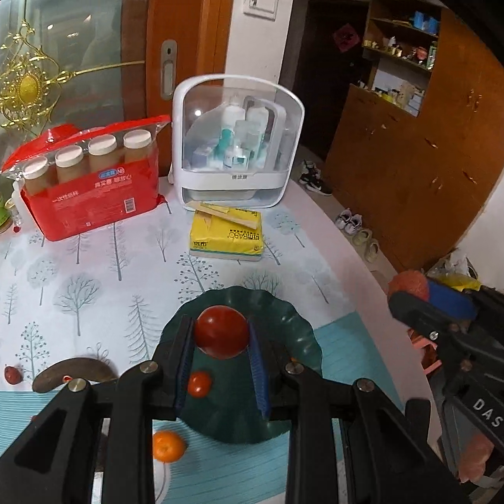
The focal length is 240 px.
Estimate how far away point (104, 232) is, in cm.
46.9
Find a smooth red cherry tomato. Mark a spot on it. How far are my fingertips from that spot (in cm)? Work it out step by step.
Where the fingertips would meet: pixel (216, 325), depth ≈ 13.1 cm
Smooth red cherry tomato: pixel (221, 329), depth ≈ 10.5 cm
Forward = object depth − fingertip depth = 10.5 − 13.1 = -2.6 cm
Right of the fingertips ≈ 0.2 cm
Down from the fingertips ≈ -0.5 cm
Distance = √(forward² + right² + down²) = √((-2.6)² + 0.2² + (-0.5)²) = 2.7 cm
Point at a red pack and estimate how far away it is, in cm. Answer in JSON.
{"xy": [122, 189], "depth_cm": 42.8}
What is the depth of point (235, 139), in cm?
45.7
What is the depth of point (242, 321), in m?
0.11
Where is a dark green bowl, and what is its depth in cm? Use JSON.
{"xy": [226, 415], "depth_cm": 27.2}
